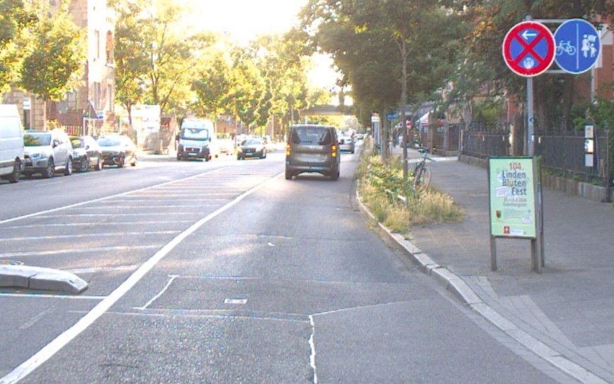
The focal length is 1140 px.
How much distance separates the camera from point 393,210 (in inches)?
811

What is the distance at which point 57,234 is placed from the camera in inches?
712

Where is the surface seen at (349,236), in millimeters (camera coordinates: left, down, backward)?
(-723, 732, -19672)

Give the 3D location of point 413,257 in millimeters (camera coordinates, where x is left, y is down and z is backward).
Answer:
(-1472, 866, -15942)

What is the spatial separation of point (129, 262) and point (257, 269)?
1.72 m

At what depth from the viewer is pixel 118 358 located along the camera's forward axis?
8.48 meters

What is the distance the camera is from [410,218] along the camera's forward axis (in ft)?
65.9

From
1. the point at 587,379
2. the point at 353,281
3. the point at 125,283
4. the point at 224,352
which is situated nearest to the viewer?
the point at 587,379

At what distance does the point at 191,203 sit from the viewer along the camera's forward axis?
27284 millimetres

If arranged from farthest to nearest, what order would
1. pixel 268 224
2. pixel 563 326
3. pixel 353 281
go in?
pixel 268 224
pixel 353 281
pixel 563 326

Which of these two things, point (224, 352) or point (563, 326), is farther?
point (563, 326)

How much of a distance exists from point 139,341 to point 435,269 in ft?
19.5

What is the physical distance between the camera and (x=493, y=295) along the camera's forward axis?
12077 millimetres

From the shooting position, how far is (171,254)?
15.7m

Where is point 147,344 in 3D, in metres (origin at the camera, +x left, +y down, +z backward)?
(1.26, 1.15, -9.12)

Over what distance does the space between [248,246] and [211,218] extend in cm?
541

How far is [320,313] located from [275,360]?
238cm

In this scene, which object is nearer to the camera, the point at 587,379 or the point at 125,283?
the point at 587,379

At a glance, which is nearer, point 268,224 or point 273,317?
point 273,317

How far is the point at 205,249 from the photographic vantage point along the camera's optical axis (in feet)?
54.3

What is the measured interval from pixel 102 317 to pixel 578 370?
431 centimetres

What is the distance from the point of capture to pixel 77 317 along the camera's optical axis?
34.3 ft

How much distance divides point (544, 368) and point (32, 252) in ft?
28.7
